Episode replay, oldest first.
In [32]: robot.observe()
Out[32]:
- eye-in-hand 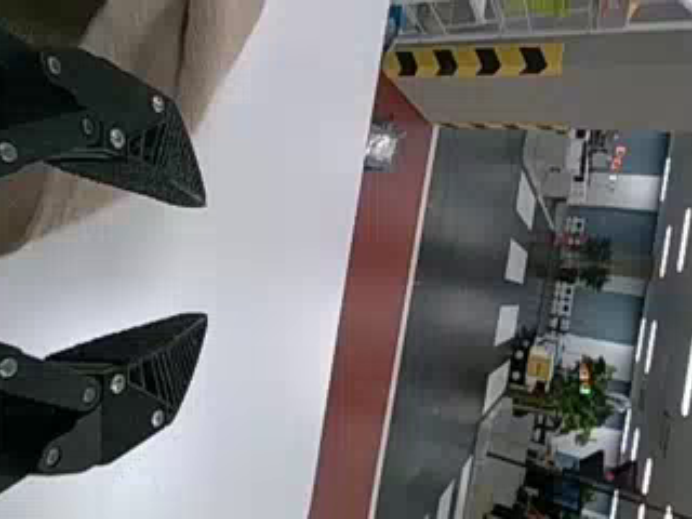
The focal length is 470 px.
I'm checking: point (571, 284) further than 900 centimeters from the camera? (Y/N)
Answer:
Y
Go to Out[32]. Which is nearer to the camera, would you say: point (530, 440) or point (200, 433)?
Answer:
point (200, 433)
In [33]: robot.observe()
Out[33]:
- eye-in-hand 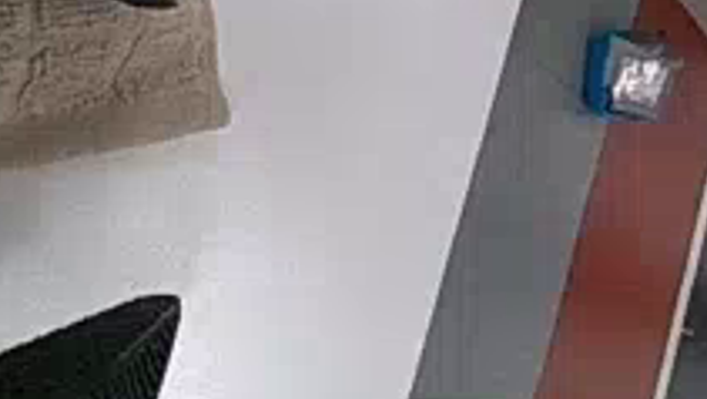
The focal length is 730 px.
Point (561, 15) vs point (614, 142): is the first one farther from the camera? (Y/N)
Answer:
N
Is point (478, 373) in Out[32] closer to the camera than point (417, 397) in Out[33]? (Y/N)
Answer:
N
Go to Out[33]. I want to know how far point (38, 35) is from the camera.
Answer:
roughly 18 centimeters
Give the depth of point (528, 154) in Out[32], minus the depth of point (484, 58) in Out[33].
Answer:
610 centimeters
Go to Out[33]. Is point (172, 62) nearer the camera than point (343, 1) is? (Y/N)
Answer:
Y
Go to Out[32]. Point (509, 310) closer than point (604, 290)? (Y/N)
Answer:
Y
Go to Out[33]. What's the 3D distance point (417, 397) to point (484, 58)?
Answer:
roughly 141 centimeters
